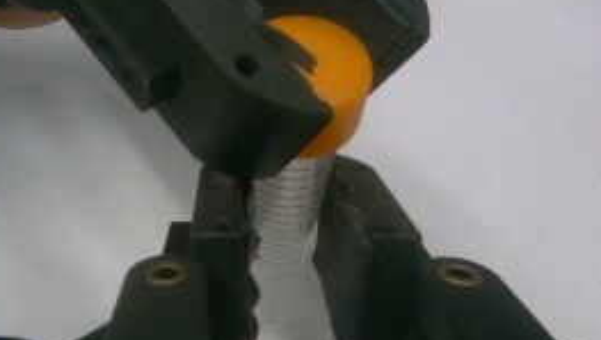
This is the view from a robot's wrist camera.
Comparing the surface at (113, 211) and the surface at (403, 108), the more distant object is the surface at (403, 108).
The z-distance from the camera to the surface at (369, 147) is 0.27 meters.
The real-world distance between the surface at (581, 149) and the surface at (430, 81) is approximately 0.08 meters.
From the surface at (403, 108) to the surface at (369, 147) it is 0.04 meters.
Looking through the camera, the surface at (430, 81) is about 0.30 meters away.
Ranking the surface at (446, 92) and the surface at (209, 39) by depth, the farther comes out as the surface at (446, 92).
The distance from the camera to the surface at (581, 149) comes out to 0.28 meters.
Measured point to point, the surface at (113, 211) and the surface at (209, 39) are 0.18 meters apart.
